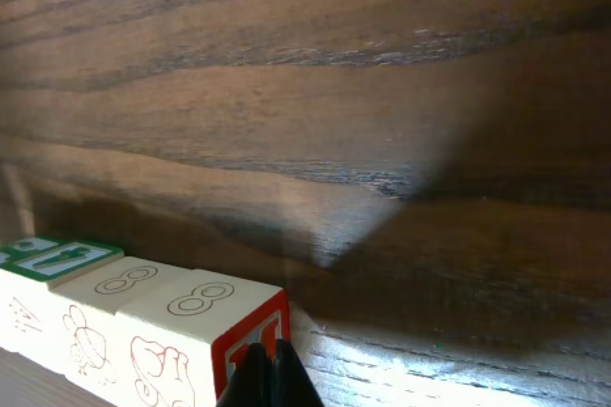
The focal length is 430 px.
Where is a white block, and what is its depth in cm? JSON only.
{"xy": [89, 299], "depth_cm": 11.2}
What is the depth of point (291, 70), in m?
0.092
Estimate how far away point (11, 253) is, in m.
0.147
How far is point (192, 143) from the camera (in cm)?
11.3
